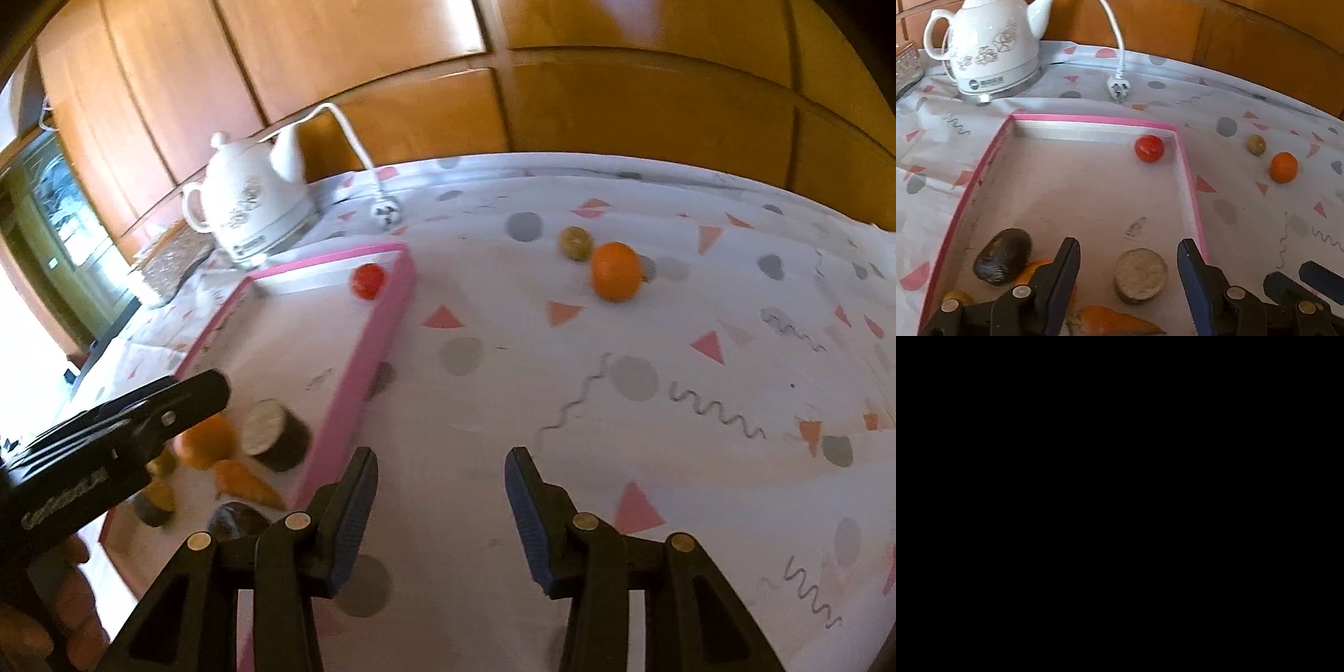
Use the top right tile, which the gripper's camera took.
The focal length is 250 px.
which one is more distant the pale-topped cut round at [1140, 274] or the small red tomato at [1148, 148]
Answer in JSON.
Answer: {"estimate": "small red tomato"}
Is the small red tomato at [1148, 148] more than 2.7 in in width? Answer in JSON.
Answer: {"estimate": false}
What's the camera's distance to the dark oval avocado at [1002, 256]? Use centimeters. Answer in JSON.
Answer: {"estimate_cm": 13.9}
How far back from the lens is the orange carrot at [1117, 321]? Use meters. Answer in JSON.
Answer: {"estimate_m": 0.138}
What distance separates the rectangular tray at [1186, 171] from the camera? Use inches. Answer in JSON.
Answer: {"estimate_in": 8.6}
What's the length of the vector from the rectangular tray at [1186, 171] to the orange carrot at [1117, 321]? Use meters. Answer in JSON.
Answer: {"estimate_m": 0.138}
